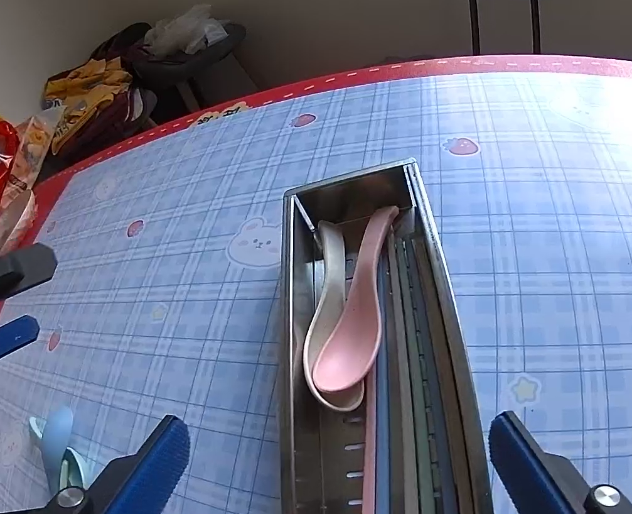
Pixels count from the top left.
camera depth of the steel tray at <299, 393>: 195 mm.
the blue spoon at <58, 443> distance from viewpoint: 248 mm.
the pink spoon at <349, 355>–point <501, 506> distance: 120 mm.
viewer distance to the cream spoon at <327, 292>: 242 mm.
